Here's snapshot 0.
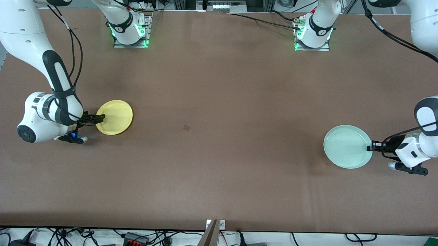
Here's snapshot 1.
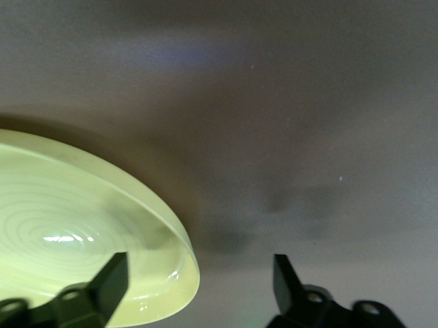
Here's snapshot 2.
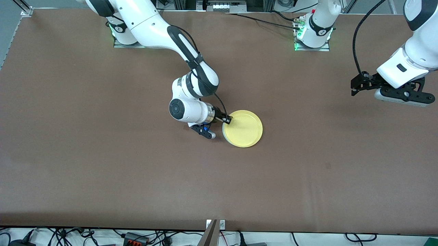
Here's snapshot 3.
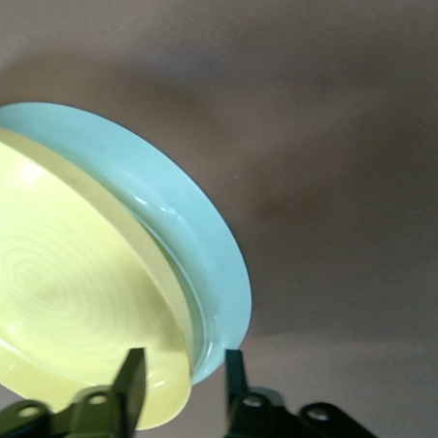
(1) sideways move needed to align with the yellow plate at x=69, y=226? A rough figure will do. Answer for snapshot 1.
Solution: 77 mm left.
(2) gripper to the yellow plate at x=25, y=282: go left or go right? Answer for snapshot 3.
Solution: Left.
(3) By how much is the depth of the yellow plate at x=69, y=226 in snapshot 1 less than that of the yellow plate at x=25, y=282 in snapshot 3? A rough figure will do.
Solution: 57 mm.
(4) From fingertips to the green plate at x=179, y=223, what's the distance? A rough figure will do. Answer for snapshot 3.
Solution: Approx. 64 mm.
